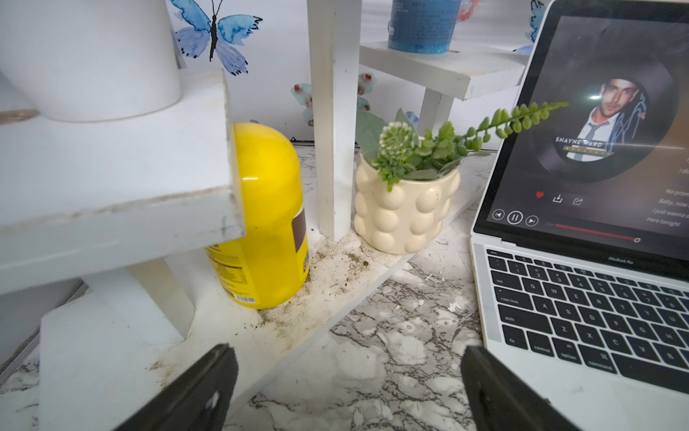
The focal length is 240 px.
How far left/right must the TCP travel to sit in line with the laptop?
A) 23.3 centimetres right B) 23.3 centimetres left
A)
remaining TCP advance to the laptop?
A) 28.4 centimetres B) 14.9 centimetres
B)
